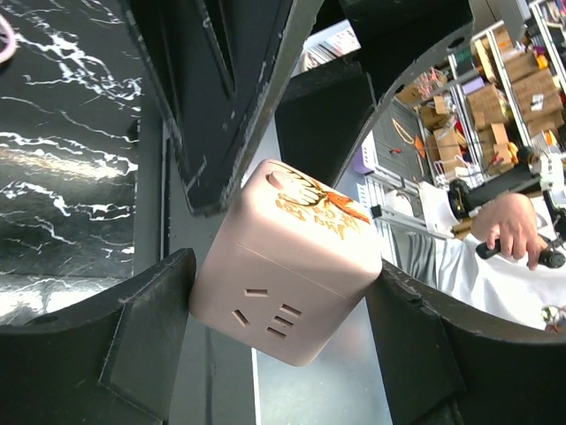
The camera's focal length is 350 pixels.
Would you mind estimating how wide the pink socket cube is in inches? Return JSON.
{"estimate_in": 2.2}
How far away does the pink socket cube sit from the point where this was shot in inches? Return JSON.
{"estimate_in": 4.5}
